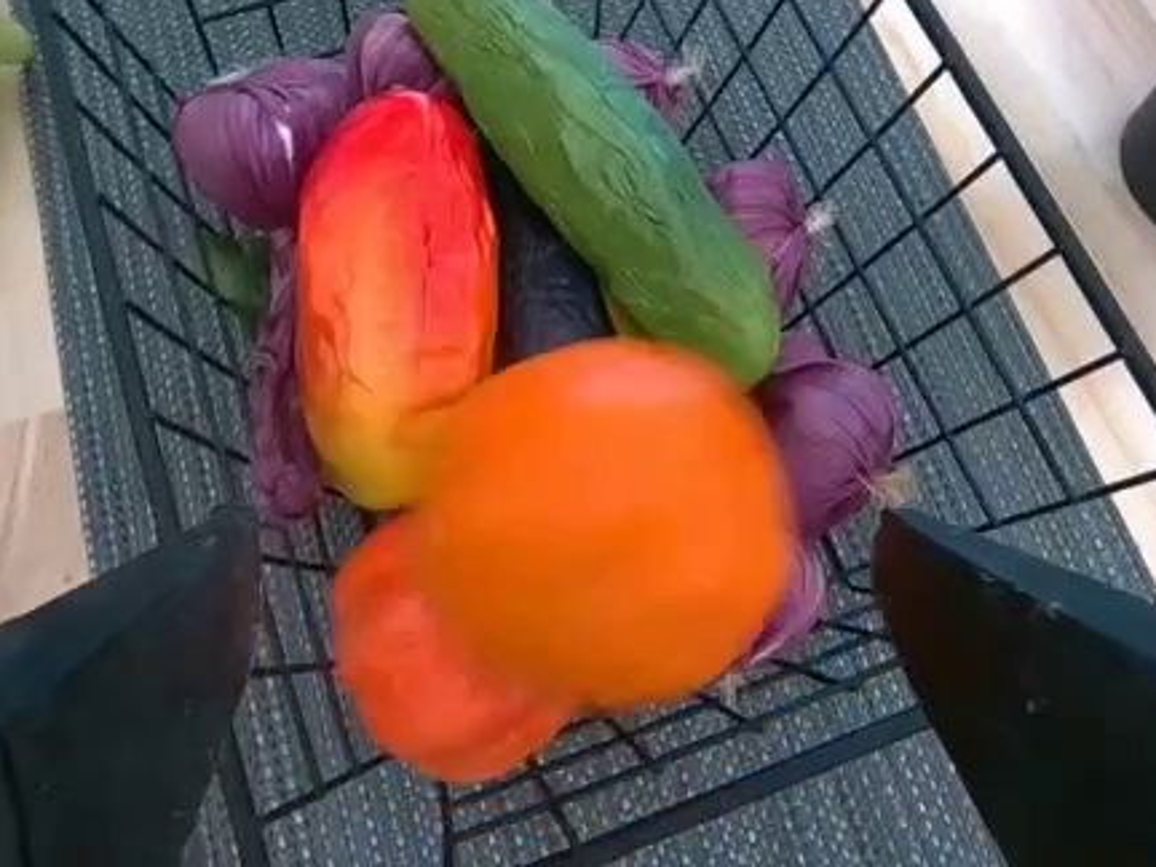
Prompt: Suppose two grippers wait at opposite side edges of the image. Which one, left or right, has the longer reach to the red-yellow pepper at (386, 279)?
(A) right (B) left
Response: (A) right

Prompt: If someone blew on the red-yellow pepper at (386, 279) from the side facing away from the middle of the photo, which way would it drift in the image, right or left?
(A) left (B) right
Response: (B) right

